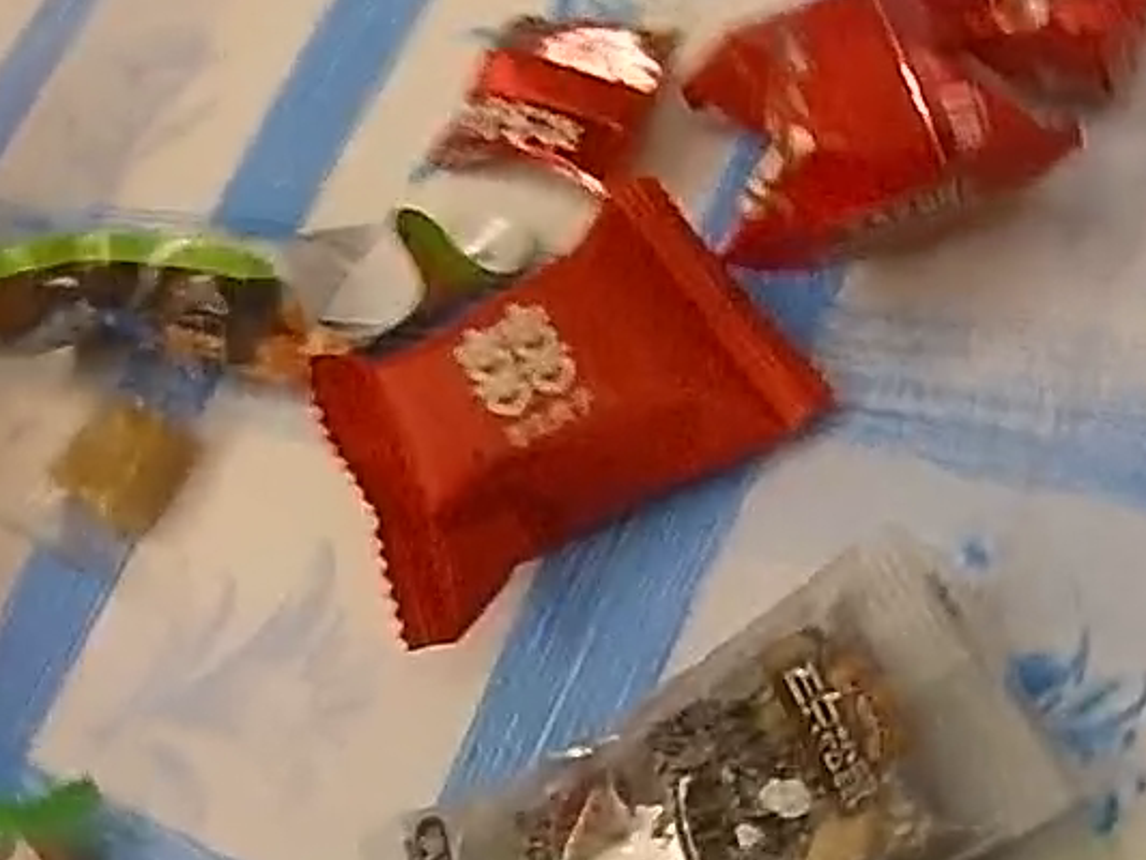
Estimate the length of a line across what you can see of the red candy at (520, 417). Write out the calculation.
True span ≈ 6.2 cm
Edge pixels: (372, 507), (738, 286)
Span in pixels = √((738 - 372)² + (507 - 286)²) = 428 px
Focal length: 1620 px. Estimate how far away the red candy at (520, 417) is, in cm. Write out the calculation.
Depth = focal length × true span / span in pixels = 1620 × 6.2 / 428 = 23.5 cm
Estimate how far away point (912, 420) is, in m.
0.223
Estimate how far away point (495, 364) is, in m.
0.223
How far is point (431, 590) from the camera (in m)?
0.226
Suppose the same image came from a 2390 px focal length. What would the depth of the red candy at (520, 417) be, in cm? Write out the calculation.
Depth = focal length × true span / span in pixels = 2390 × 6.2 / 428 = 34.6 cm
